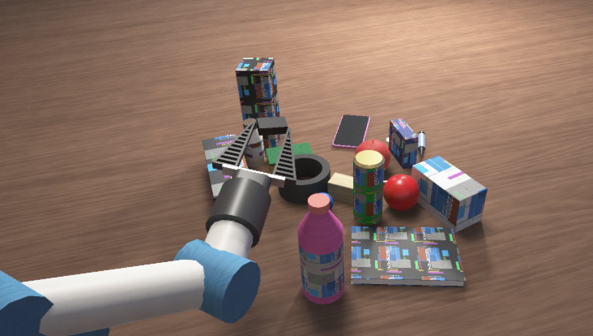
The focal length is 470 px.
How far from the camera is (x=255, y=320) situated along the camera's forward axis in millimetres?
710

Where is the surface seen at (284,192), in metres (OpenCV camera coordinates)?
(-0.023, 0.048, 0.926)

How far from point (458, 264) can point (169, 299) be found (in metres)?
0.459

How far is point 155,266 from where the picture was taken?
527mm

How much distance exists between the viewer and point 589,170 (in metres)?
0.945

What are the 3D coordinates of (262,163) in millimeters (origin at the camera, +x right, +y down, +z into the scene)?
(-75, -10, 1040)

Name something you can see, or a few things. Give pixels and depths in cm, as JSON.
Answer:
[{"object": "bottle", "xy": [321, 252], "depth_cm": 66.0}, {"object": "box", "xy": [258, 92], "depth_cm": 101.1}]

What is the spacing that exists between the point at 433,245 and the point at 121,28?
158.0 cm

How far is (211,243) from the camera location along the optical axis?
0.583m

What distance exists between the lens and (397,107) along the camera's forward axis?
3.978ft

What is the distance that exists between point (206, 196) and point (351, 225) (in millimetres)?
303

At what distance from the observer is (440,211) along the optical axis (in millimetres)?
845

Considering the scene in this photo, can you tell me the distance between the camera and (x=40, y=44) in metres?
1.792

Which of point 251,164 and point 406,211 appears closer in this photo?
point 406,211

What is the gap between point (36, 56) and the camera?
1.689 metres

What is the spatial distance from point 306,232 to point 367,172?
0.185m

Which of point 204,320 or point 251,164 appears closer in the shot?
point 204,320
